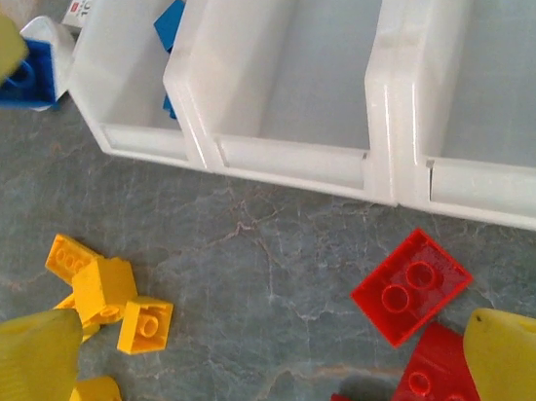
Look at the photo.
### If I poke the right side of the red lego at (419, 277), as seen in the image, does it move closer to the yellow blocky plastic brick at (144, 333)?
Yes

### If y increases upward from the bottom of the image, is the y of the blue lego at (166, 26) minus the y of the red lego at (419, 277) negative or positive?
Positive

### If x were measured leftward from the right edge, which of the yellow blocky plastic brick at (144, 333) and the image centre would have the higher x, the centre or the object?
The object

### The red lego at (419, 277) never gets reached by a sideways scan starting at the image centre if the scan goes which way, right or left?
Left

### Scrolling through this picture from its upper end, which of the blue lego at (166, 26) or the red lego at (419, 277) do you come across first?
The blue lego

